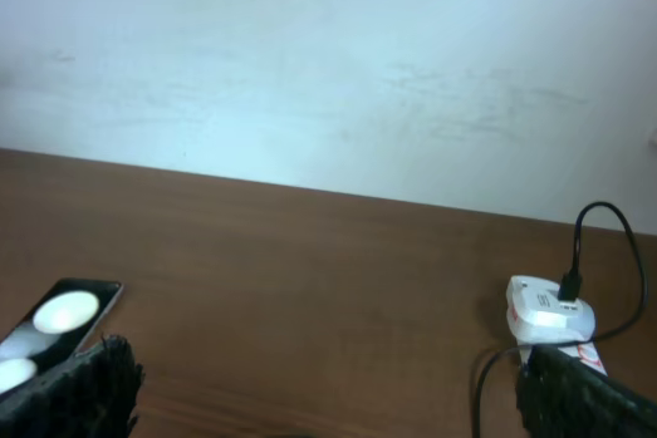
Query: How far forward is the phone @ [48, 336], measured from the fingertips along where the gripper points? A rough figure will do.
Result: 22 centimetres.
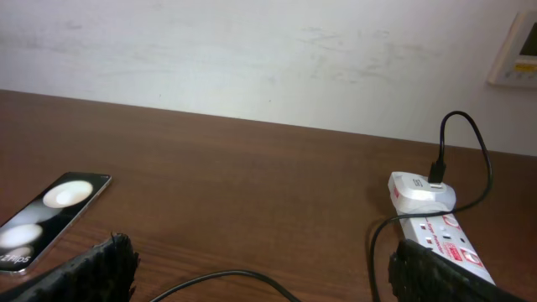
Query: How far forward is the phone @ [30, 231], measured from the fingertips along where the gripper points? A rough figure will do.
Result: 17 centimetres.
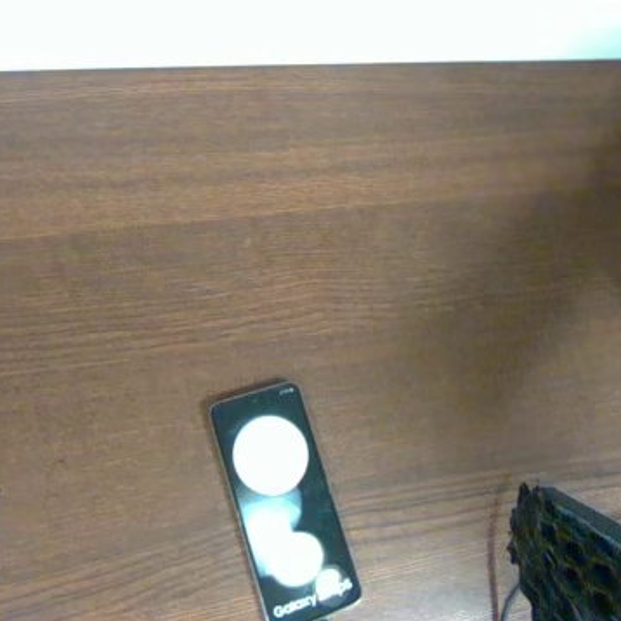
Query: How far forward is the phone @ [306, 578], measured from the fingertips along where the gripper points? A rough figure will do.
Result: 21 centimetres.
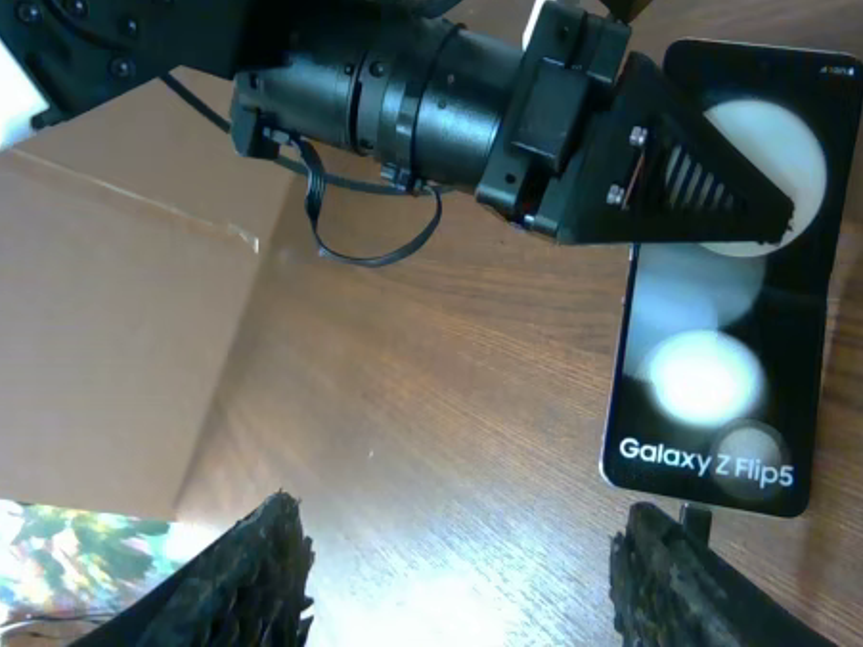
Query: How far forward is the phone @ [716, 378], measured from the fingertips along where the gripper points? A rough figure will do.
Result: 11 centimetres.
